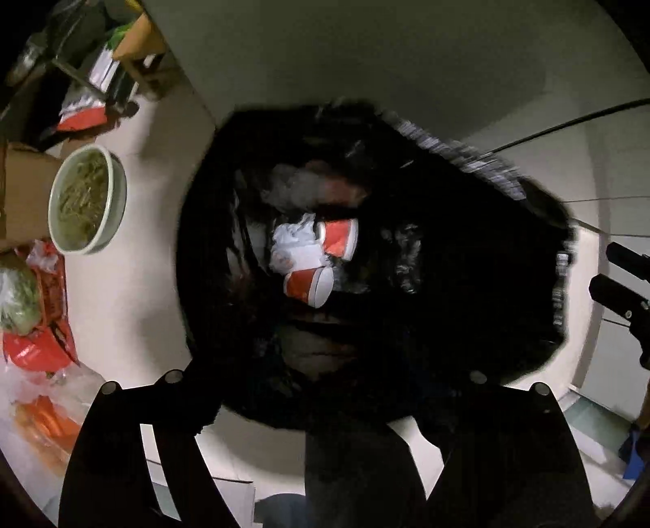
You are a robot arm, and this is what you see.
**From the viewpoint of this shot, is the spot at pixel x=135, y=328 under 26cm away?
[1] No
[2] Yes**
1

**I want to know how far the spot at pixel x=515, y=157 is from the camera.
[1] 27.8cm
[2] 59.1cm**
1

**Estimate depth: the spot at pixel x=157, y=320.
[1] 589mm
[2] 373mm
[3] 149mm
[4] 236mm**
2

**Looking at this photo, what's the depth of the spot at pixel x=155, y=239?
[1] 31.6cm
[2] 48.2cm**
2

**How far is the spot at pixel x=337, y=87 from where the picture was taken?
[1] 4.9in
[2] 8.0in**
2

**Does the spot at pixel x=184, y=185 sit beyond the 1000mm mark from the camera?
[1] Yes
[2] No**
2

